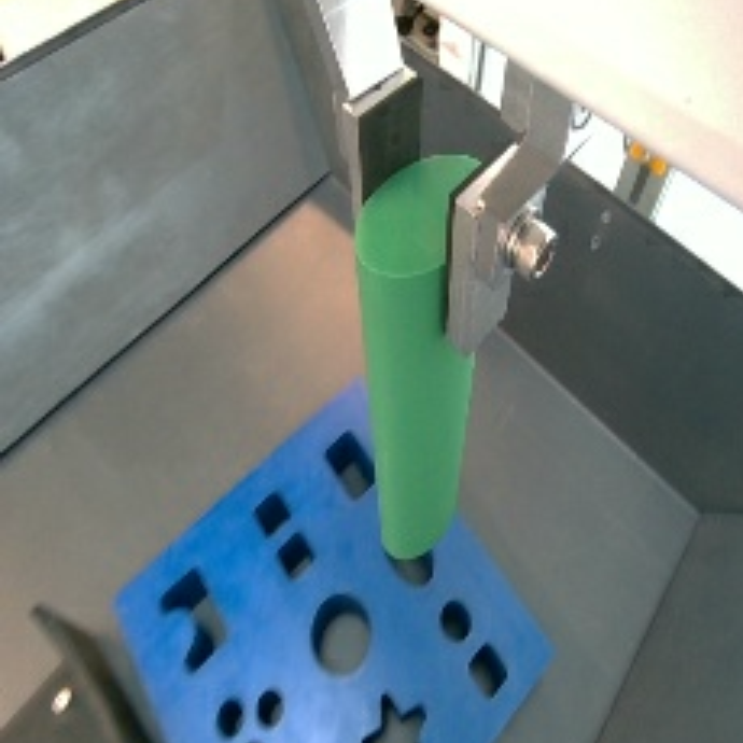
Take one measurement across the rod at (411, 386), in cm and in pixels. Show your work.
Real size ≈ 14.8 cm
Opposite edges: (406, 560), (419, 163)
Apparent size = sqrt((419 - 406)^2 + (560 - 163)^2) = 397 px
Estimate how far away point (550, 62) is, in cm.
7.7
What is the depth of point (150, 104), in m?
0.512
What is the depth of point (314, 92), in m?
0.581
